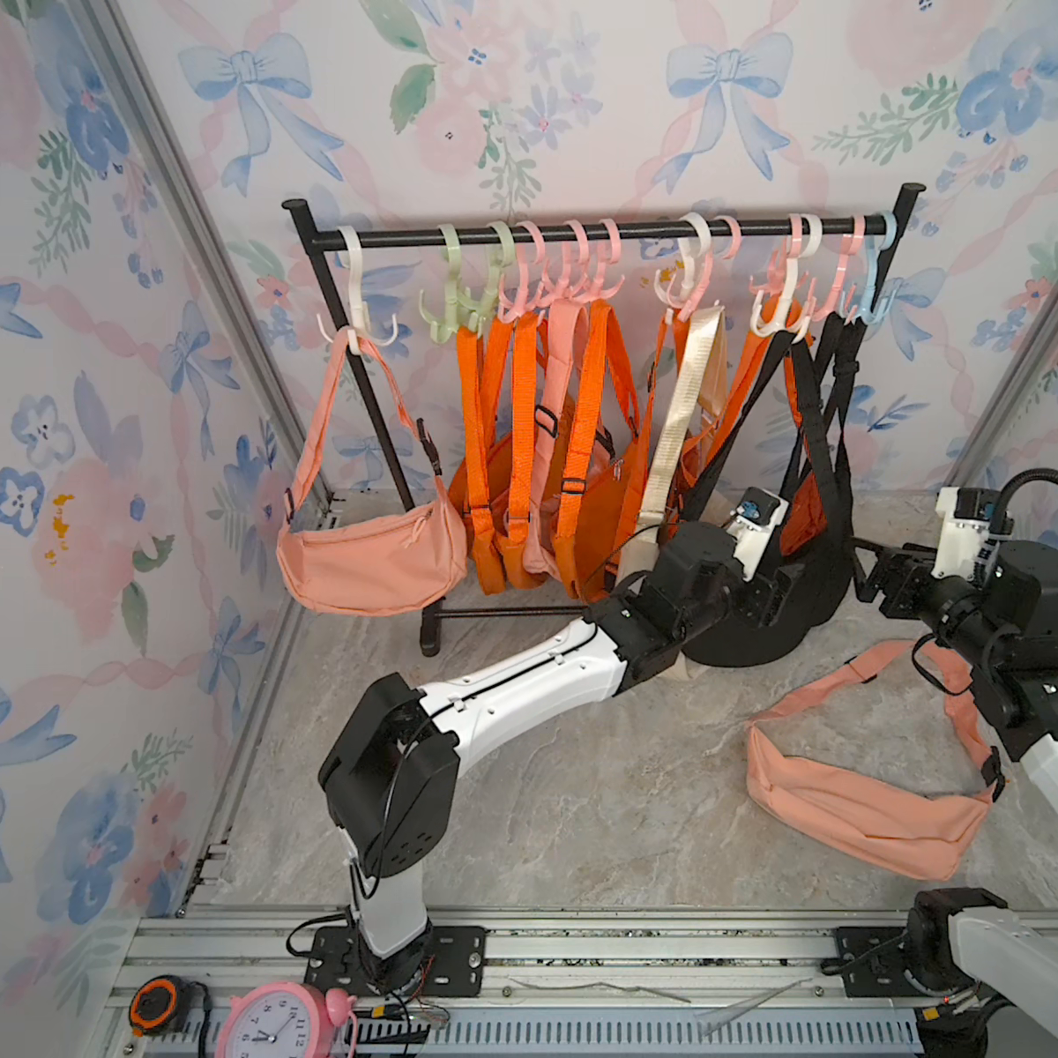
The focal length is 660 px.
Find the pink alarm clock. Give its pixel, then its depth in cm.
(287, 1013), 70.4 cm
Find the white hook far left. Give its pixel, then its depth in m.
(361, 328), 0.732 m
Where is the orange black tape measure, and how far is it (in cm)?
(175, 1003), 70.5 cm
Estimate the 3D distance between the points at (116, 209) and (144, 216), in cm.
4.8
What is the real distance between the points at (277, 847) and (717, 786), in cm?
57.6
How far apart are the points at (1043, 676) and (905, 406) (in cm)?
70.5
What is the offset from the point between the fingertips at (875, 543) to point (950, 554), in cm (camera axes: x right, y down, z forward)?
3.2, 1.3, -10.1
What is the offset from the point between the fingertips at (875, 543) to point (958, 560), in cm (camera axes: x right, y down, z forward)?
4.0, 2.0, -10.0
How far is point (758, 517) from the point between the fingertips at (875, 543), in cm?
18.2
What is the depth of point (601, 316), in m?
0.749
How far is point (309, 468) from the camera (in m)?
0.804
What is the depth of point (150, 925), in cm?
79.1
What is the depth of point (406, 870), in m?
0.506
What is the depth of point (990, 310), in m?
0.991
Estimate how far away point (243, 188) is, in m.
0.854
